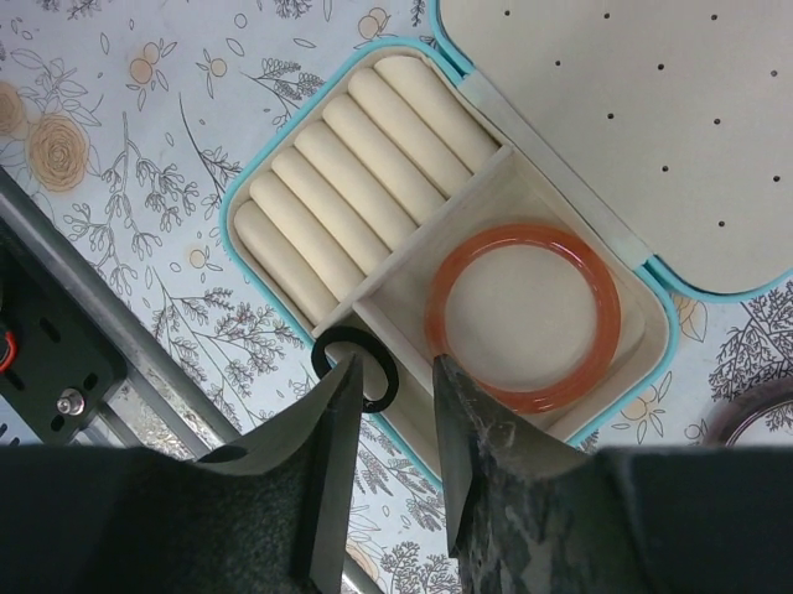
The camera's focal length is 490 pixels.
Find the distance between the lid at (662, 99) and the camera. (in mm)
approx. 158 millimeters
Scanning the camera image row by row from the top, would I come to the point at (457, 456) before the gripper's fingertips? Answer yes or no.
no
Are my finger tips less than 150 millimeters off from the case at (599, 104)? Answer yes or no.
yes
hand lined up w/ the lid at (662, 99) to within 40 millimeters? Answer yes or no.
no
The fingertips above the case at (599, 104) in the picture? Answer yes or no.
no
